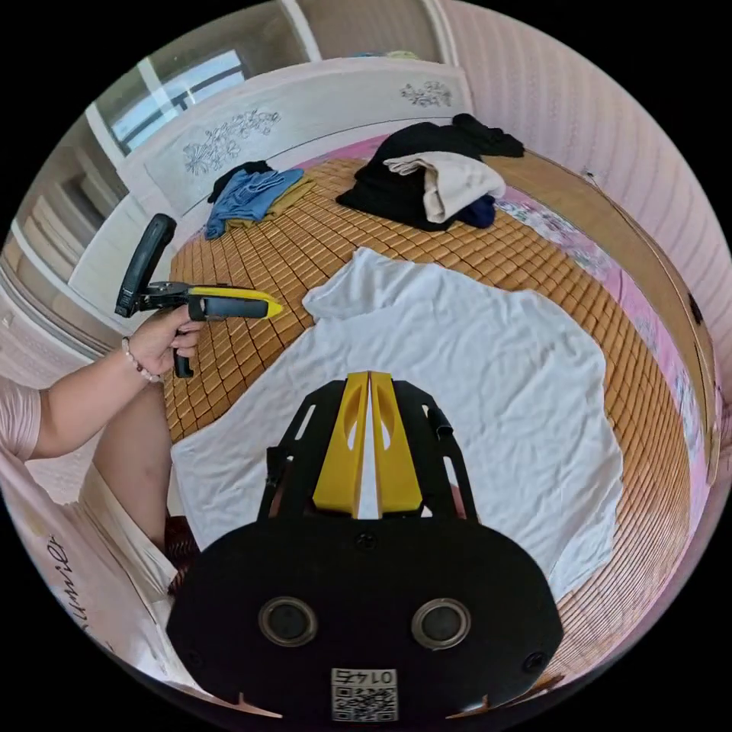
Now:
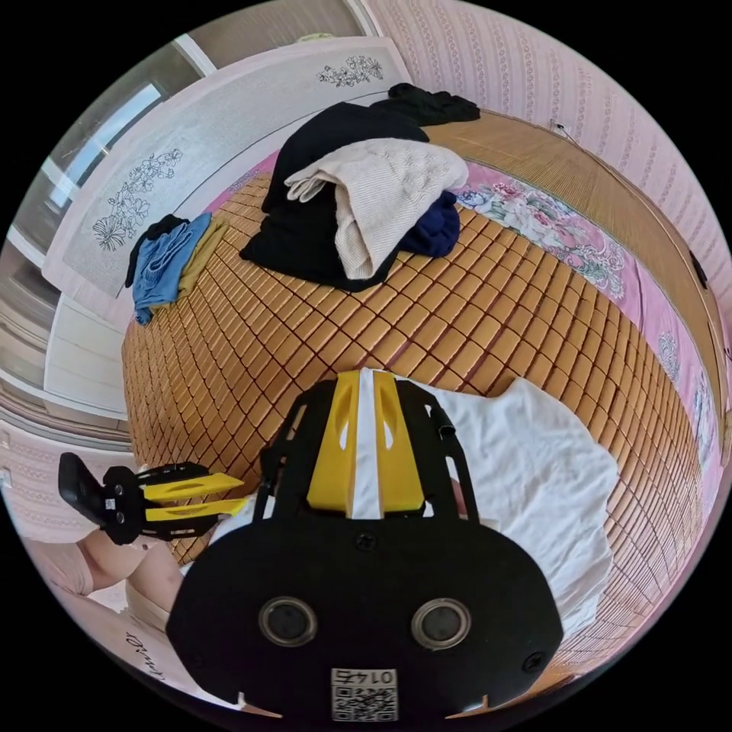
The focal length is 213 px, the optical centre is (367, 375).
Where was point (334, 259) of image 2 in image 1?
[418, 209]
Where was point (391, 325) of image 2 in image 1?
[450, 250]
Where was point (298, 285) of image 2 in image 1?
[386, 222]
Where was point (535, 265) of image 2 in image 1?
[541, 247]
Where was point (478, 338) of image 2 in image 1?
[503, 268]
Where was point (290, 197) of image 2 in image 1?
[391, 170]
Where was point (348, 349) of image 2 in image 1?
[422, 256]
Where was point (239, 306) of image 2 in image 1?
[333, 227]
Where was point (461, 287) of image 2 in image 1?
[494, 245]
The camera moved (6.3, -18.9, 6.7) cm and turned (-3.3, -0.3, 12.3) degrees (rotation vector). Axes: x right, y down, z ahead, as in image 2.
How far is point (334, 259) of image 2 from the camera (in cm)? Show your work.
In image 1: (418, 209)
Lens distortion: too large to triangulate
Estimated depth ≈ 22.3 cm
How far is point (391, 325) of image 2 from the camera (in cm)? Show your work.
In image 1: (450, 250)
Lens distortion: too large to triangulate
Estimated depth ≈ 21.7 cm
